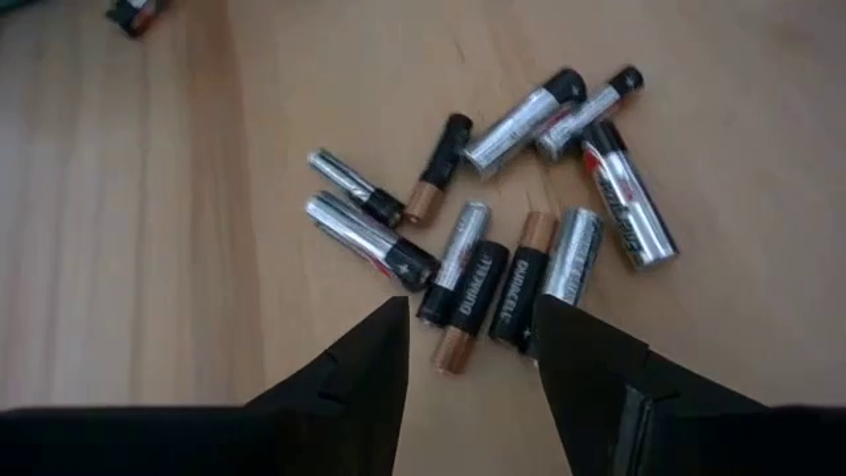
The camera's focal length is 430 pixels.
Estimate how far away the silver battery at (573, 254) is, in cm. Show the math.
Physical size ≈ 1.2 cm
Opposite edges: (554, 249), (593, 261)
Apparent size = √((593 − 554)² + (261 − 249)²) = 41 px
Distance = focal length × physical size / apparent size = 430 × 1.2 / 41 = 12.6 cm
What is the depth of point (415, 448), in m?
0.128
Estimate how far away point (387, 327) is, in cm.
8.5
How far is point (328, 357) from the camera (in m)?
0.072
